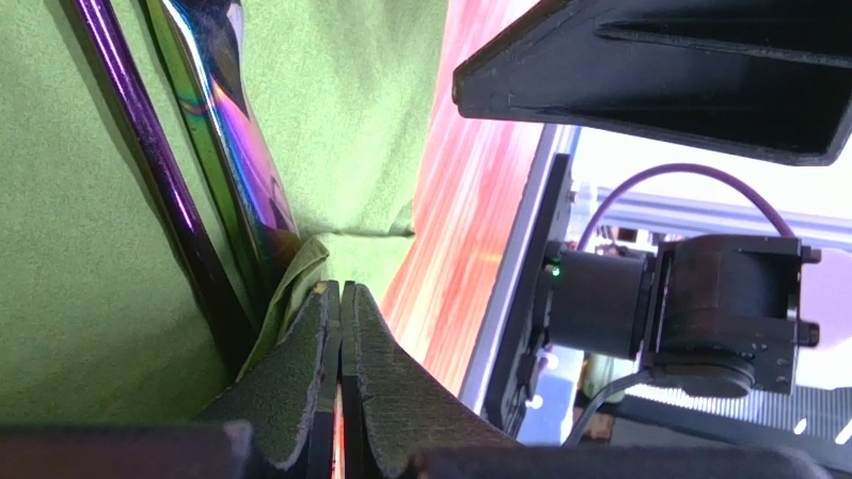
**For the quickest grab of the purple-handled utensil at x=116, y=79, should the gripper parked at the right or left edge of the picture be used?
1) left 2) right**
1

**If the robot shifts sideways to the camera's left, does it go toward or away from the iridescent utensil at x=204, y=62?
1) away from 2) toward**
2

